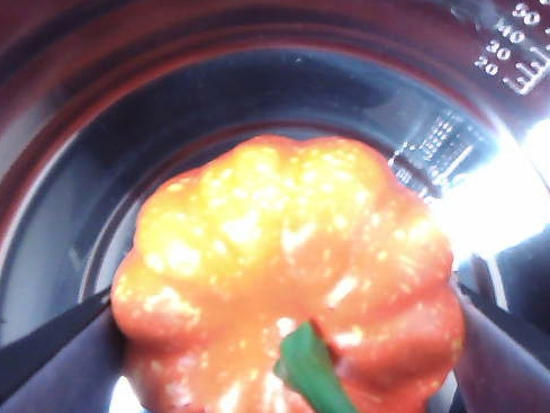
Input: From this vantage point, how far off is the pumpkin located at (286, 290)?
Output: 0.107 m.
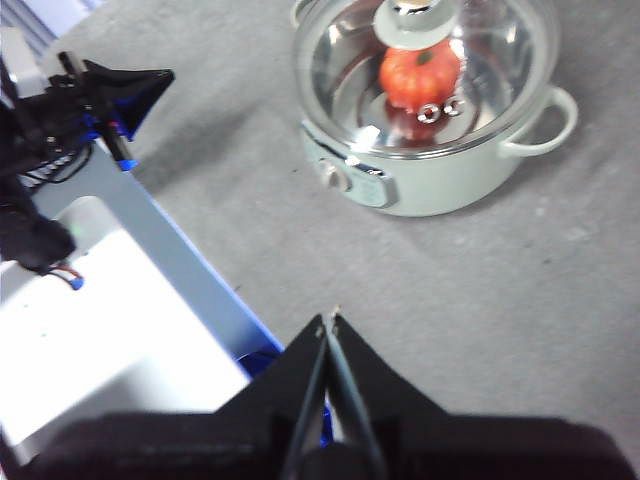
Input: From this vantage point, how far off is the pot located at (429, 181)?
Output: 0.409 m.
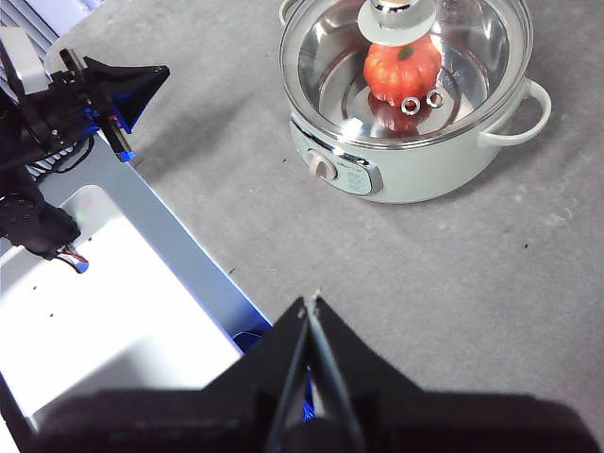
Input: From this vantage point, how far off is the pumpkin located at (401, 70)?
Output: 0.450 m.
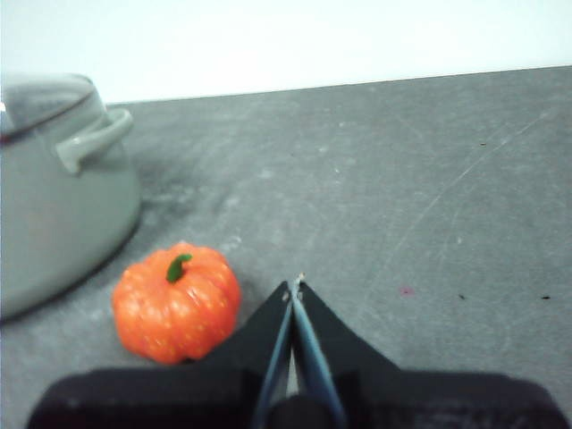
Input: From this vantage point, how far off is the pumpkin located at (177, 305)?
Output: 0.245 m.
